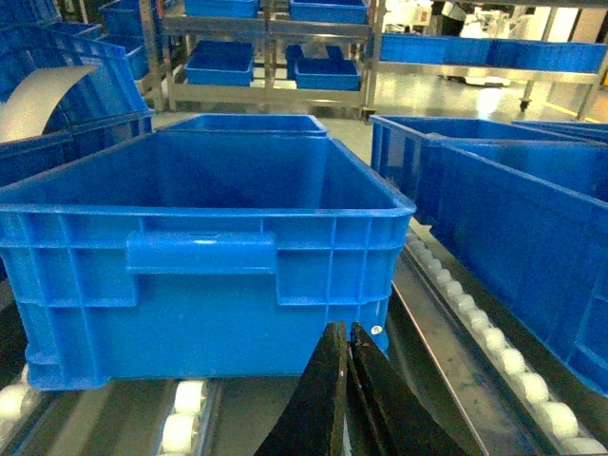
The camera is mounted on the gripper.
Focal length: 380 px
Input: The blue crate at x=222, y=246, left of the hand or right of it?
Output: left
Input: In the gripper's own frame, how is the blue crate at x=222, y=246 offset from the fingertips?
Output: left by 6.9 cm, then down by 6.9 cm, then forward by 14.7 cm
